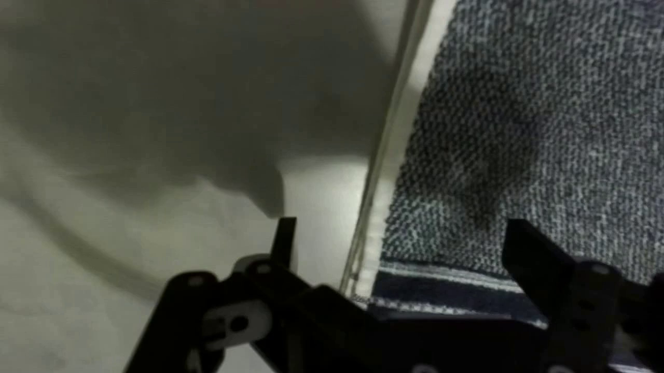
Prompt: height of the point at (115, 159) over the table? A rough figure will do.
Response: 0 centimetres.

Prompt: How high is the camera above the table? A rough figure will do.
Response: 16 centimetres.

